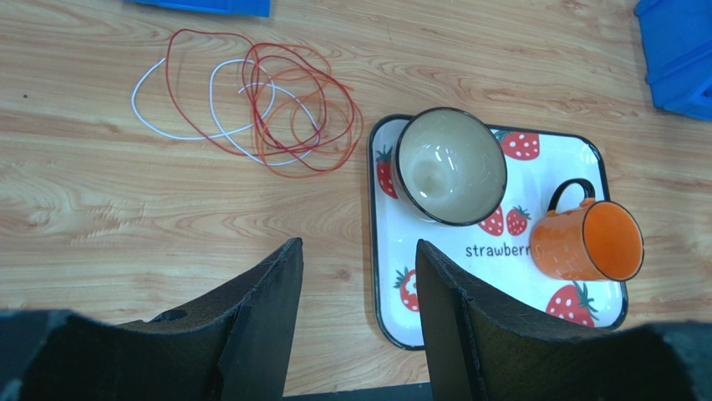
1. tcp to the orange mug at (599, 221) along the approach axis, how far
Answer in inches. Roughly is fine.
7 in
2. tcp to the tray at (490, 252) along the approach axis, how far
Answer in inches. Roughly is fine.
6 in
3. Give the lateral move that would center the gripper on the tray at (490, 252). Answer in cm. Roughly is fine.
16 cm to the right
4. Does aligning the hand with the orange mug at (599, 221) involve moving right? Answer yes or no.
yes
